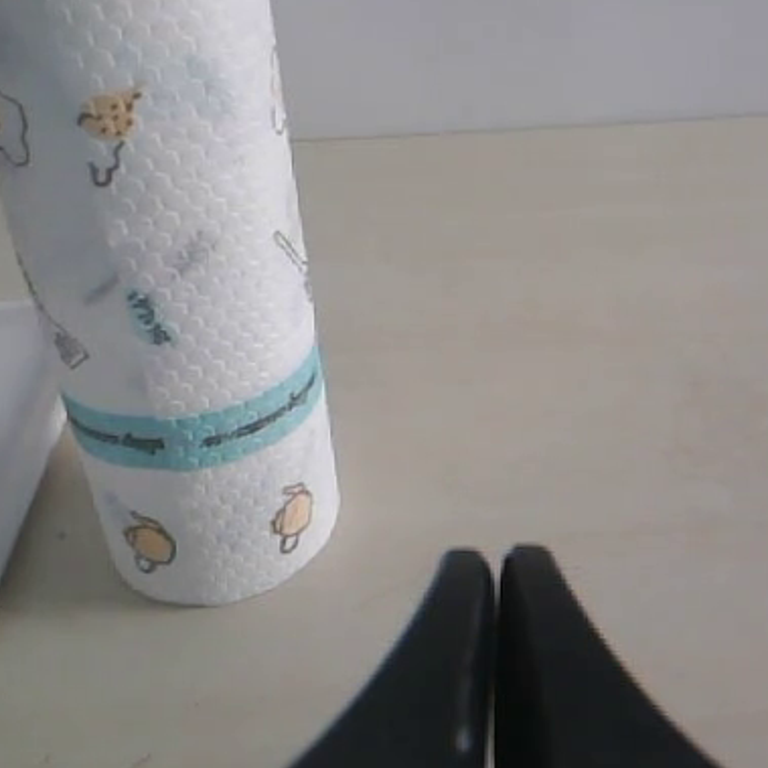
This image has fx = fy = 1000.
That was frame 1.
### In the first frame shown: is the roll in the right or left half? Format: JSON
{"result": "left"}

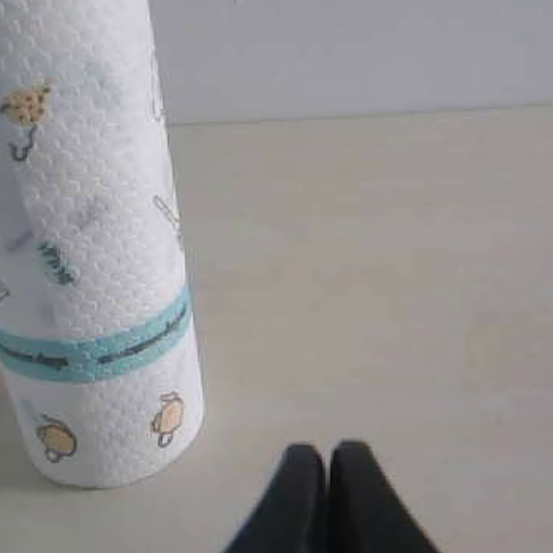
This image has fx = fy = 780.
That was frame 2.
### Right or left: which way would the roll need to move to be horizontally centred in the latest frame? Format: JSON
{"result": "right"}

